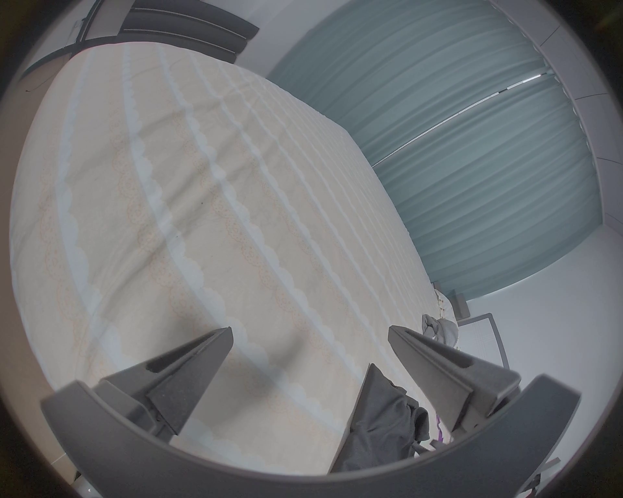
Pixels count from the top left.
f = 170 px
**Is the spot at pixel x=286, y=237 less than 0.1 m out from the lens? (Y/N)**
N

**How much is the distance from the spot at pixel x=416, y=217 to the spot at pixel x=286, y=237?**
Best guess: 151.7 cm.

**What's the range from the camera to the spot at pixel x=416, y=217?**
Roughly 133.7 cm.

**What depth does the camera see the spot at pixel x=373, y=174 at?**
103.4 cm.

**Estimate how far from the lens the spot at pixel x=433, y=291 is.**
It's about 114.0 cm away.

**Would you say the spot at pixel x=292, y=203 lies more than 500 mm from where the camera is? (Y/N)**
N

